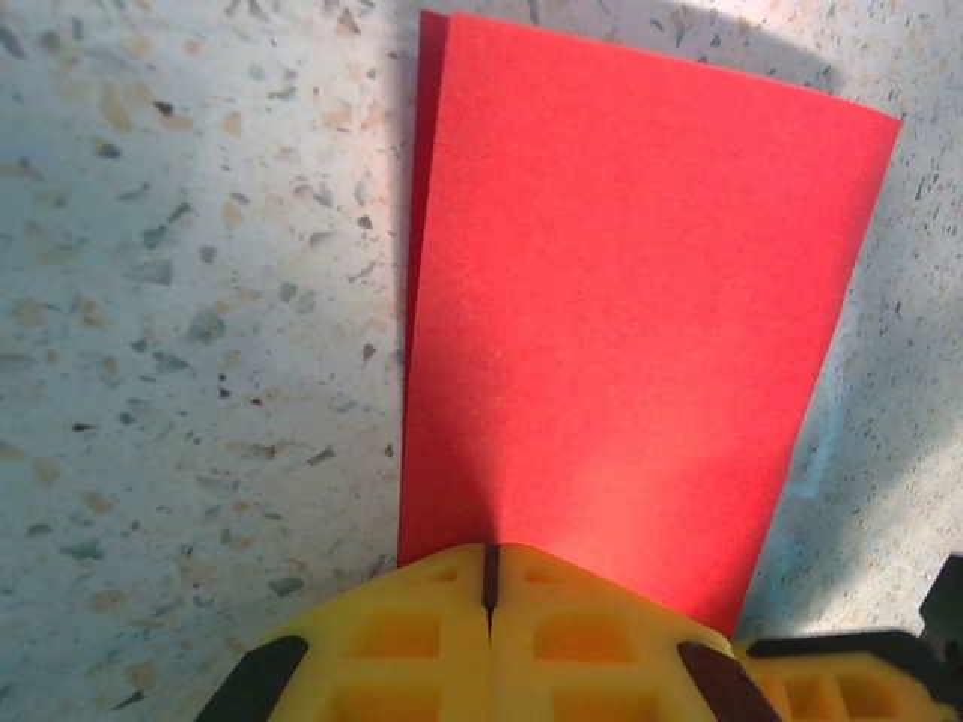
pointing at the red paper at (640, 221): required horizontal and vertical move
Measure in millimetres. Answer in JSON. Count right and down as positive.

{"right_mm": 22, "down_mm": -52}

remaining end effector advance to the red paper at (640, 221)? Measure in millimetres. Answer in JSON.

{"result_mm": 20}

